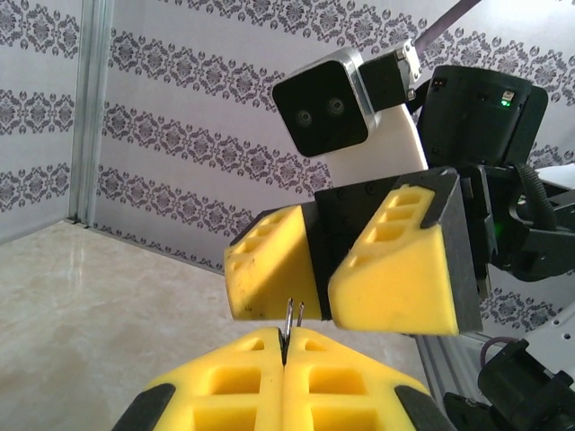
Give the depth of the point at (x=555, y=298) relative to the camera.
~0.645 meters
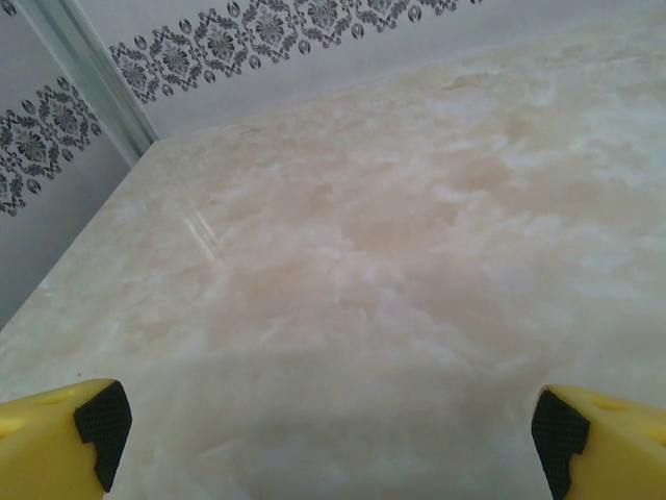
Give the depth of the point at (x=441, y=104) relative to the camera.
~0.344 meters
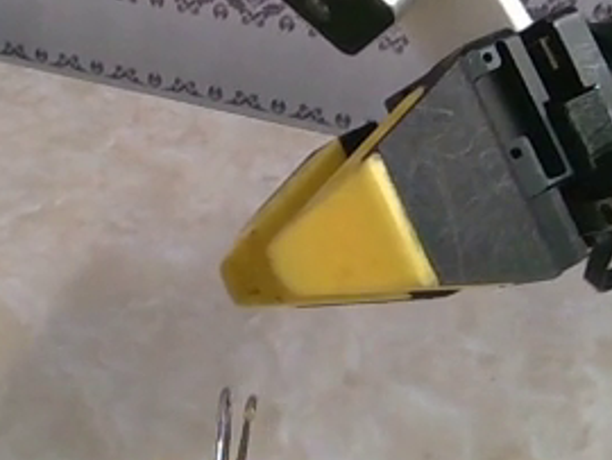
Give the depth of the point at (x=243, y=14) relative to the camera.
~0.755 meters
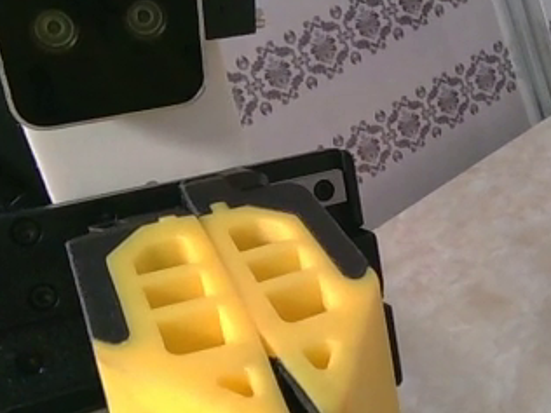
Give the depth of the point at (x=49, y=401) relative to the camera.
~0.166 meters
